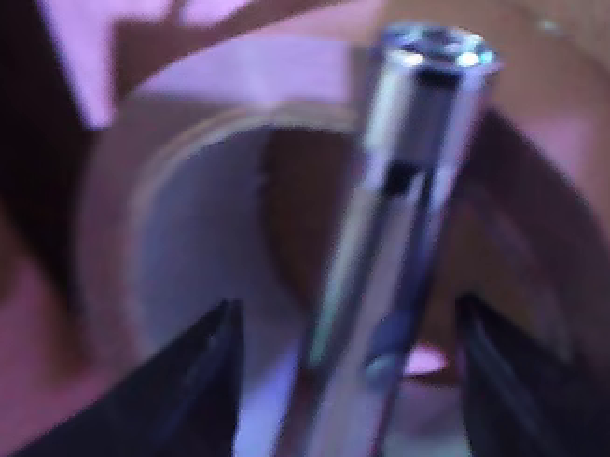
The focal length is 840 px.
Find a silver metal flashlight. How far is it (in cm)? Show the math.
Pixel: (387, 241)
Edge pixels: (319, 289), (419, 320)
Apparent size = sqrt((419 - 319)**2 + (320 - 289)**2) = 105 px
Actual size ~ 1.5 cm
Distance from the camera = focal length * actual size / apparent size = 840 * 1.5 / 105 = 12.0 cm
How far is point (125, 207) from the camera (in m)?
0.15
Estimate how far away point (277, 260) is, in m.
0.21
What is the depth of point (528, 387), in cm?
10.0
